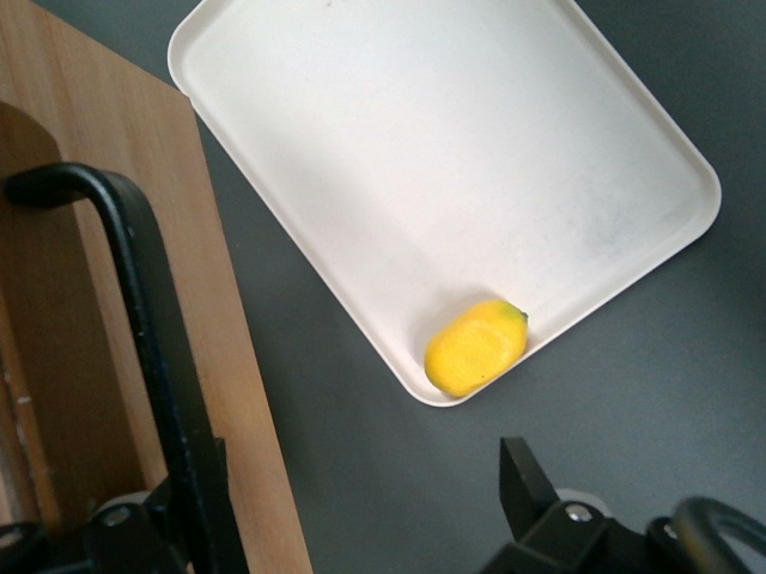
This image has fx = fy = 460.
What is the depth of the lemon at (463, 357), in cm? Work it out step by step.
True span: about 8.2 cm
Edge pixels: (432, 383), (521, 312)
Span in pixels = sqrt((521 - 432)^2 + (383 - 312)^2) = 114 px
Distance from the camera = focal length * true span / span in pixels = 460 * 8.2 / 114 = 33.1 cm
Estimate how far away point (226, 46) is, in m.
0.383
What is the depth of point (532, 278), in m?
0.351
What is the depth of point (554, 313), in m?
0.349
